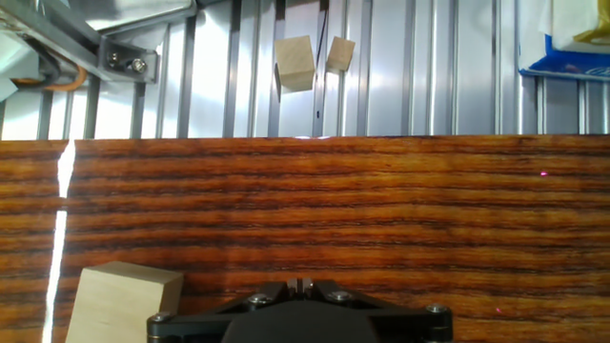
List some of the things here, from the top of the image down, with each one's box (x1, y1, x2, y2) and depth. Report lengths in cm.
- blue and white package: [518, 0, 610, 81]; 36.6 cm
- wooden block: [274, 36, 315, 91]; 36.2 cm
- wooden block: [327, 36, 356, 71]; 37.4 cm
- wooden block: [66, 262, 183, 343]; 31.0 cm

